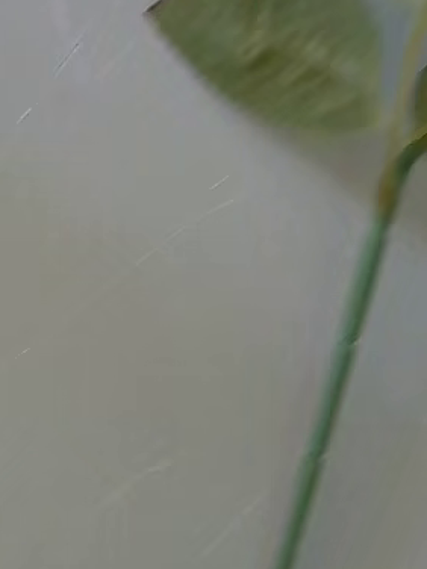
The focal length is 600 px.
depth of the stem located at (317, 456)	0.175 metres
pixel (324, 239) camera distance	0.160 metres
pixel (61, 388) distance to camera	0.161 metres
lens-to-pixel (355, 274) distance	0.164 metres
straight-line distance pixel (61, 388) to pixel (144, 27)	0.094 metres
